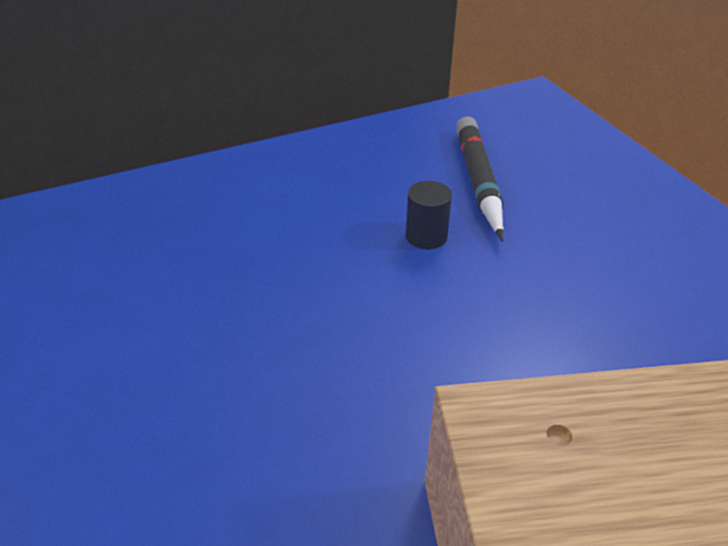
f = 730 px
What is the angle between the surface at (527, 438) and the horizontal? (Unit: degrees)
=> About 0°
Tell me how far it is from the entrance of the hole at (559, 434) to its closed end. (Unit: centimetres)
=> About 0.3 cm
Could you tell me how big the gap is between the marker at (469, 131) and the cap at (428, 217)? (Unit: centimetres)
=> About 2.3 cm
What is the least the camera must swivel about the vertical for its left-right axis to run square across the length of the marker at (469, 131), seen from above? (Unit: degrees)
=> About 4°
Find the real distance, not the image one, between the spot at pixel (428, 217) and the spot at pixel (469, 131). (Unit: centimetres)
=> About 10.5 cm
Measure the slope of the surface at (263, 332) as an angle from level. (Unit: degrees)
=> About 0°
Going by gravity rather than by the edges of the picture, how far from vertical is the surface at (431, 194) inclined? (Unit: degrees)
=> About 90°
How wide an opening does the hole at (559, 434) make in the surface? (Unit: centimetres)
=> About 0.8 cm
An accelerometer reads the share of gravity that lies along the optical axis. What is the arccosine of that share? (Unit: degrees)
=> About 49°
